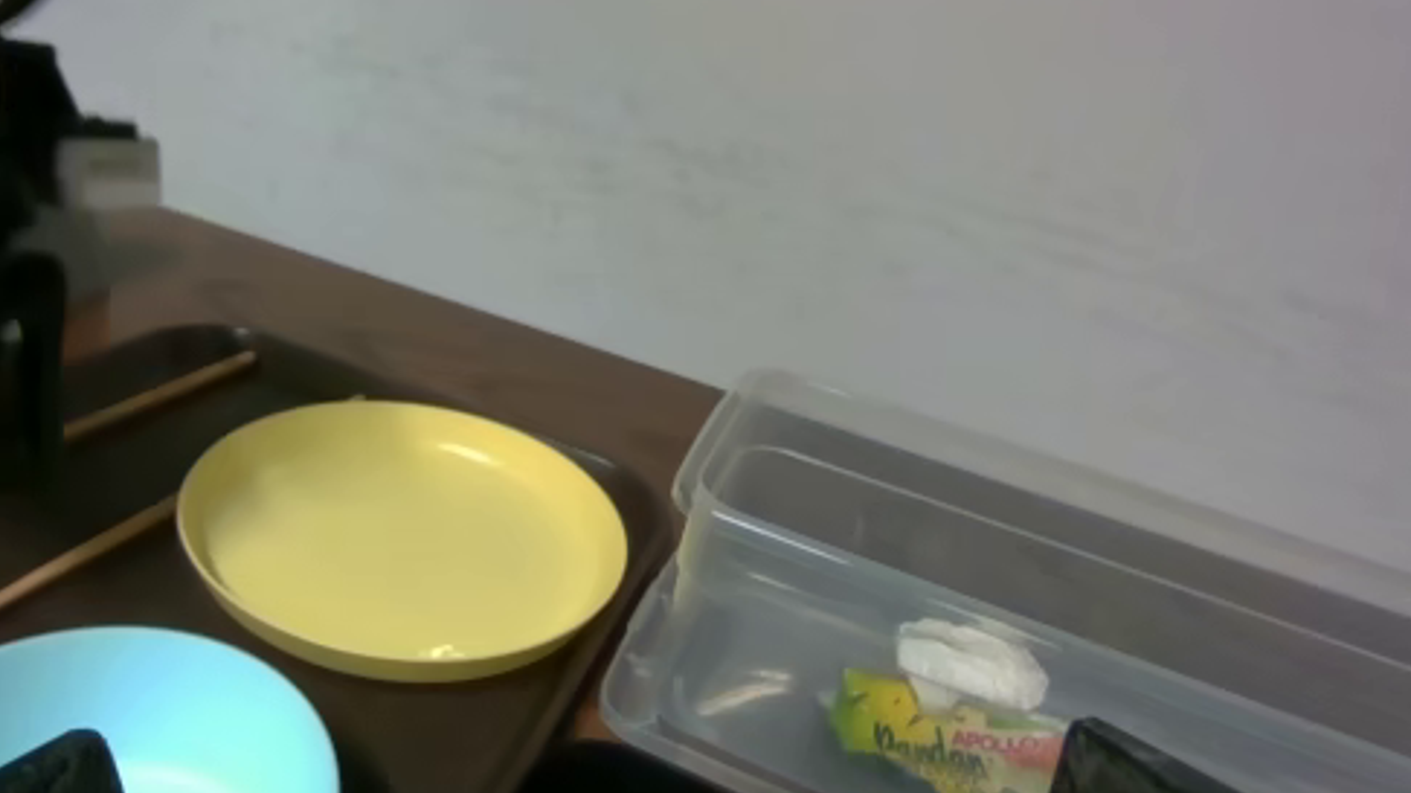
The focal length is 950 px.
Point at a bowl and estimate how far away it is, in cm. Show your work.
Position in the image: (405, 541)
Edge pixels: (177, 516), (621, 566)
Apparent size = √((621 - 177)² + (566 - 516)²) = 447 px
Real size ≈ 18.0 cm
Depth = focal length · real size / apparent size = 950 · 18.0 / 447 = 38.3 cm
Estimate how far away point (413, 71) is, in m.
0.606
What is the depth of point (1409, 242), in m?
0.460
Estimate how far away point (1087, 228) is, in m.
0.507
